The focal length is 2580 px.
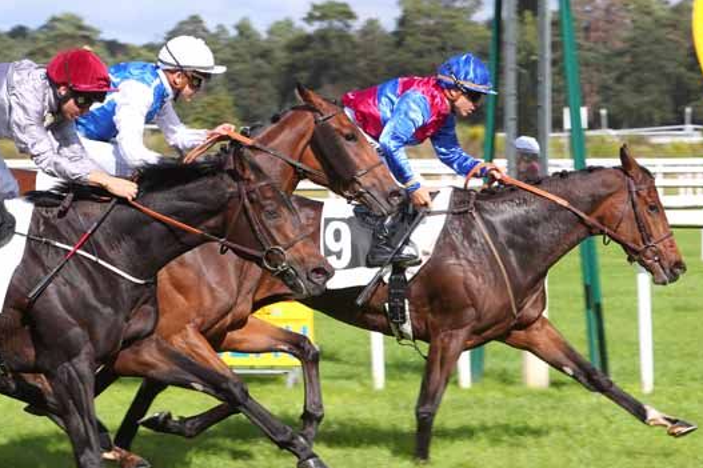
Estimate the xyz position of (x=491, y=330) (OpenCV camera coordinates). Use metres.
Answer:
(0.70, 0.48, 12.90)

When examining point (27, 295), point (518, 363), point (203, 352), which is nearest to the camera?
point (27, 295)

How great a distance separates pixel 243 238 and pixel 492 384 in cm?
663

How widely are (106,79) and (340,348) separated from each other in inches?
385

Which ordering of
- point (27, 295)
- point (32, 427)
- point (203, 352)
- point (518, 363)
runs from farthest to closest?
point (518, 363) > point (32, 427) > point (203, 352) > point (27, 295)

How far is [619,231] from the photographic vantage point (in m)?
13.2

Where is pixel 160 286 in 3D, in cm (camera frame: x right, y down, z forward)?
(-90, 25, 1221)

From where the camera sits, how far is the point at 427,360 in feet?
42.3

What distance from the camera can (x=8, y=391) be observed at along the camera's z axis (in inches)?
460

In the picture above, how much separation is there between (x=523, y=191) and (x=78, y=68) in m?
3.89

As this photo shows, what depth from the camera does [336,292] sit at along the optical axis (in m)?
13.3

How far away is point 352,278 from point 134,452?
4.68 ft

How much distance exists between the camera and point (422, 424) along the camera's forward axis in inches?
490

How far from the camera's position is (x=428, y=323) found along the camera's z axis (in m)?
13.0

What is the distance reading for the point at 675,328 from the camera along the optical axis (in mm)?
20882

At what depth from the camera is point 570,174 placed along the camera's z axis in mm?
13436

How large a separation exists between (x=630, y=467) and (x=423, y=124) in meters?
2.17

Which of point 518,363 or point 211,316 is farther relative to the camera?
point 518,363

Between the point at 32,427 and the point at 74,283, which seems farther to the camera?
the point at 32,427

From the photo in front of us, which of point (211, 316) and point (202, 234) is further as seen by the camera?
point (211, 316)

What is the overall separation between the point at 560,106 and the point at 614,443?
176ft

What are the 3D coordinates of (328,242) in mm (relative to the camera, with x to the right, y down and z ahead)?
(-116, 41, 13218)

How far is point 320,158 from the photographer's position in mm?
11540
